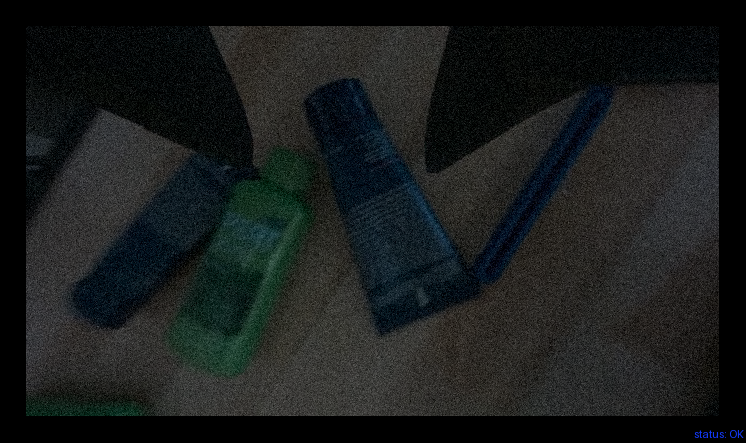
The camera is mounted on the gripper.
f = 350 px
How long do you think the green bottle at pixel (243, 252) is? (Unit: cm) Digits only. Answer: 9.8
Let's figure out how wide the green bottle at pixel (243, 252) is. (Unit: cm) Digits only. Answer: 3.6
